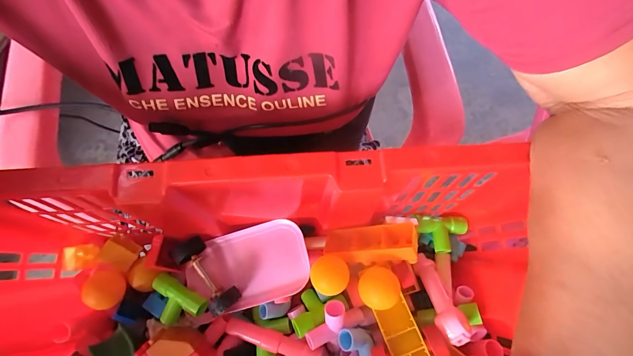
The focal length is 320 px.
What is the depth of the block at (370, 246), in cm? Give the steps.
Edges: (324, 247), (417, 243)
Physical span ≈ 9.3 cm
Apparent span = √((417 − 324)² + (247 − 243)²) = 93 px
Depth = focal length × physical span / apparent span = 320 × 9.3 / 93 = 32.0 cm
